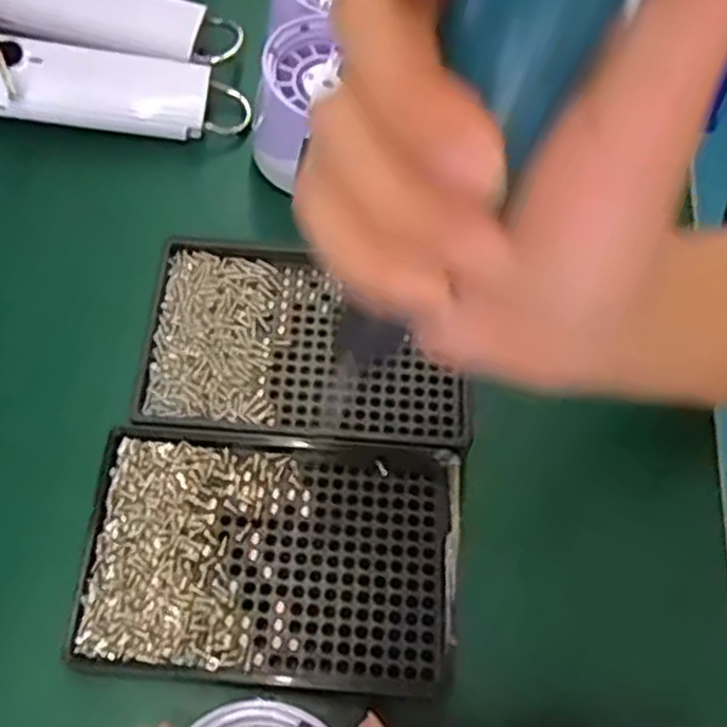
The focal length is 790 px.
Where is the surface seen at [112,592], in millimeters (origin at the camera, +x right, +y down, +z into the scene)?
(-91, 83, 286)

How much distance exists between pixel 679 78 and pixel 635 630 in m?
0.25

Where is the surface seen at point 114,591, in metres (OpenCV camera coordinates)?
(-0.091, 0.083, 0.286)

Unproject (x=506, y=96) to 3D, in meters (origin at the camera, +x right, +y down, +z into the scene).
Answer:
(0.030, -0.056, 0.163)

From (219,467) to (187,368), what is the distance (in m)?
0.04

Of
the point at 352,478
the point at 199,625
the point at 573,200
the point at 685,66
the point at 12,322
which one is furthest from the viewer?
the point at 12,322

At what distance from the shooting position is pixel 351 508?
31.2 centimetres

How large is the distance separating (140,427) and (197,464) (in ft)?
0.09

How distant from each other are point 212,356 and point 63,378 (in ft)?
0.83

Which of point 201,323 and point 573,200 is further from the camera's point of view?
point 201,323

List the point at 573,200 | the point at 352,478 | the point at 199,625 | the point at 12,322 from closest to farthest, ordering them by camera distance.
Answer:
the point at 573,200, the point at 199,625, the point at 352,478, the point at 12,322

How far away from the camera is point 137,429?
12.18 inches

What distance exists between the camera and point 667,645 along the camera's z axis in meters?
0.33

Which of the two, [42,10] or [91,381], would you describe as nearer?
[42,10]

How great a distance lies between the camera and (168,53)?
0.40 m

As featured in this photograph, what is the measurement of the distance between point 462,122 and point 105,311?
0.44 metres

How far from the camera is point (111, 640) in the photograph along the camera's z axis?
0.914ft

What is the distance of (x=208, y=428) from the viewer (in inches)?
12.30

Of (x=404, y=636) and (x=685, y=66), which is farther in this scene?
(x=404, y=636)

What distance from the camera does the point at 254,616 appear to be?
0.29 meters

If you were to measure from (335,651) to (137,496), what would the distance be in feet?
0.31

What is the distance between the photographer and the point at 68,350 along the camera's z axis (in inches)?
21.19

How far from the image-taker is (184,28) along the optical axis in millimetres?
404
